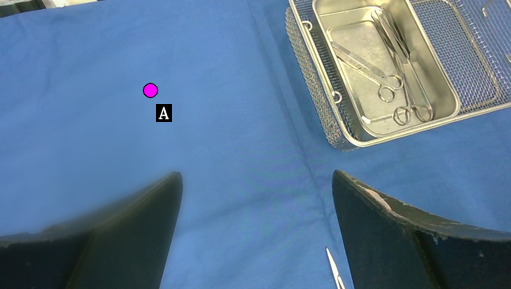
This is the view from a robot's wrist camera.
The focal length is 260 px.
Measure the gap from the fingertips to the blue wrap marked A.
around 0.293 metres
